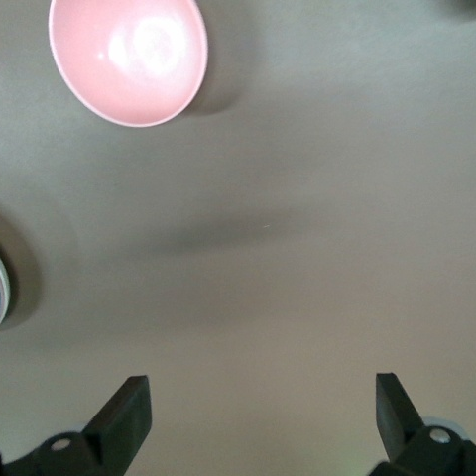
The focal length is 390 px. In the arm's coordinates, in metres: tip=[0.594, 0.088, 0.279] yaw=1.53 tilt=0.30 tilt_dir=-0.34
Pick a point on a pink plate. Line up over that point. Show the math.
Pink plate: at (130, 57)
Going straight down, the gripper lands at: (300, 192)
Gap right in the image ≈ -0.164 m
Gap up in the image ≈ 0.138 m
Image right, in the arm's axes = (cos(yaw), sin(yaw)) = (cos(1.53), sin(1.53)) = (0.041, 0.999)
Image up, in the arm's axes = (-sin(yaw), cos(yaw)) = (-0.999, 0.041)
Move = gap right × image right + gap up × image up = -0.164 × (0.041, 0.999) + 0.138 × (-0.999, 0.041) = (-0.145, -0.158) m
Target = tip + move = (0.594, 0.088) + (-0.145, -0.158) = (0.449, -0.070) m
Distance to move = √((-0.145)² + (-0.158)²) = 0.214 m
Lined up to begin with (within 0.02 m)? 0.214 ≥ 0.02, so no
